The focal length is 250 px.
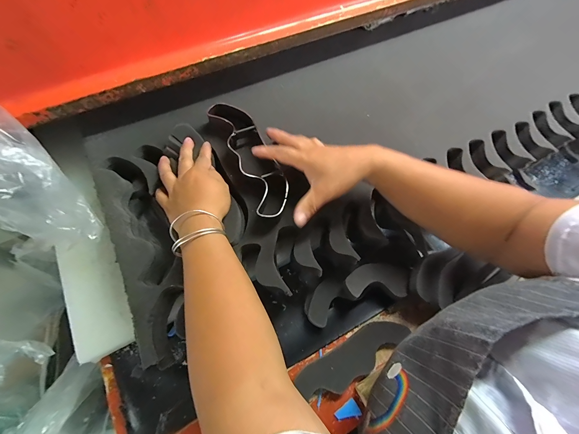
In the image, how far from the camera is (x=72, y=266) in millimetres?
365

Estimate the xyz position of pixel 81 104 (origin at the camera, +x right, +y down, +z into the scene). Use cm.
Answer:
(-28.9, -15.7, 34.9)

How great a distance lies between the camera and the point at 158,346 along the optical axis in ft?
1.03

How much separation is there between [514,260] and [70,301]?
57.5 cm

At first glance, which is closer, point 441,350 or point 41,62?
point 441,350

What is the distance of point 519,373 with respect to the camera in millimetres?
175

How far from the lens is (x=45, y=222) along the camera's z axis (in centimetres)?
27.6

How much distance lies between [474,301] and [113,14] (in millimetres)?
510

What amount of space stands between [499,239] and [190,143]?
0.43 metres

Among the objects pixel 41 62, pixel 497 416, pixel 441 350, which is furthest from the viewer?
pixel 41 62

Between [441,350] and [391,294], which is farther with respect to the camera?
[391,294]

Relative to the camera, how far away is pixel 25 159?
0.898 feet

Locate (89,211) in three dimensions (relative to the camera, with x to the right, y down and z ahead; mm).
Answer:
(-258, -7, 323)

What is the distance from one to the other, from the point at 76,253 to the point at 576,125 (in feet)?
2.94

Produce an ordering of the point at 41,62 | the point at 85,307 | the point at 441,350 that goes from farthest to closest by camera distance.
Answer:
the point at 85,307
the point at 41,62
the point at 441,350

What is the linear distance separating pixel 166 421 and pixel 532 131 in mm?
757

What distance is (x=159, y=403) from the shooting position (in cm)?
34.6

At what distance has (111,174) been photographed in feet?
1.18

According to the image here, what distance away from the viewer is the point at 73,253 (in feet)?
1.21

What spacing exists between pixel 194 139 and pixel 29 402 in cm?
66.4

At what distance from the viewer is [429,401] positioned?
186 millimetres

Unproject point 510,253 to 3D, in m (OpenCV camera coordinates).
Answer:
(0.254, 0.042, 0.288)

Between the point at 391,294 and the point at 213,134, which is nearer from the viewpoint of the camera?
the point at 391,294
